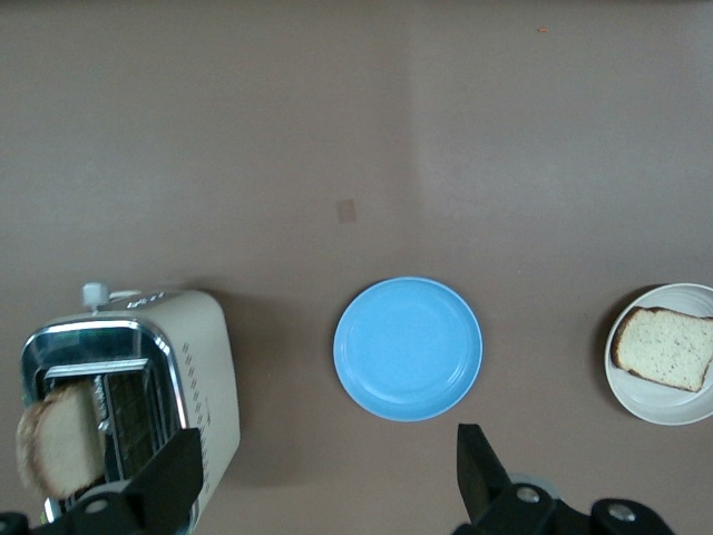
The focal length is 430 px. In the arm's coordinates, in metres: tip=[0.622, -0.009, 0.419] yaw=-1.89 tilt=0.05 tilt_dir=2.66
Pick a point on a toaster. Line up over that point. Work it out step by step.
Toaster: at (152, 350)
Where the gripper would land: (355, 276)
Error right in the picture ≈ -0.193 m
Error up in the picture ≈ -0.042 m
Picture right, in the arm's axes = (cos(yaw), sin(yaw)) = (cos(-1.89), sin(-1.89)) = (-0.314, -0.949)
Picture up, in the arm's axes = (-sin(yaw), cos(yaw)) = (0.949, -0.314)
Move = error right × picture right + error up × picture up = -0.193 × (-0.314, -0.949) + (-0.042) × (0.949, -0.314) = (0.021, 0.196) m
Target = tip + move = (0.622, -0.009) + (0.021, 0.196) = (0.643, 0.187) m
Length of the move = √(0.021² + 0.196²) = 0.197 m
Lined up to begin with (within 0.02 m)? 0.197 ≥ 0.02, so no
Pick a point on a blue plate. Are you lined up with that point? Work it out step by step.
Blue plate: at (407, 337)
Where the gripper would land: (355, 276)
Error right in the picture ≈ 0.069 m
Error up in the picture ≈ -0.085 m
Picture right, in the arm's axes = (cos(yaw), sin(yaw)) = (cos(-1.89), sin(-1.89)) = (-0.314, -0.949)
Picture up, in the arm's axes = (-sin(yaw), cos(yaw)) = (0.949, -0.314)
Move = error right × picture right + error up × picture up = 0.069 × (-0.314, -0.949) + (-0.085) × (0.949, -0.314) = (-0.102, -0.039) m
Target = tip + move = (0.622, -0.009) + (-0.102, -0.039) = (0.520, -0.048) m
Length of the move = √((-0.102)² + (-0.039)²) = 0.109 m
Lined up (within 0.02 m)? 0.109 ≥ 0.02, so no
